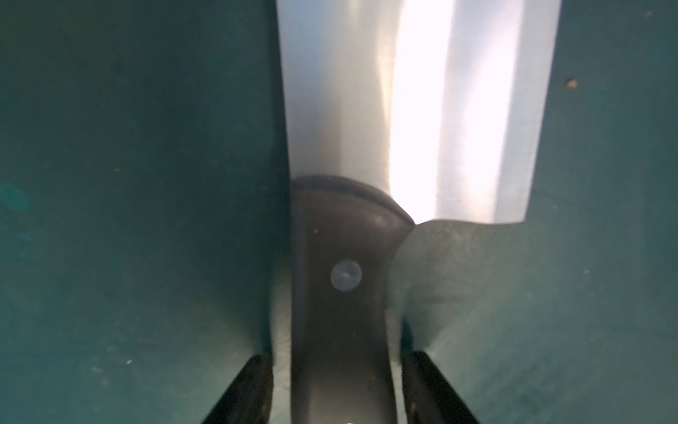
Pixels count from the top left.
**Give me the depth of the green mat @ (97,190). Report lengths in millimetres. Digits only.**
80

**Need depth of the black handle @ (343,305) from the camera. Report lengths in millimetres. Digits only.**
74

**Given the spot at pixel (165,412) and the knife @ (409,100), return the one farther from the camera.**
spot at pixel (165,412)

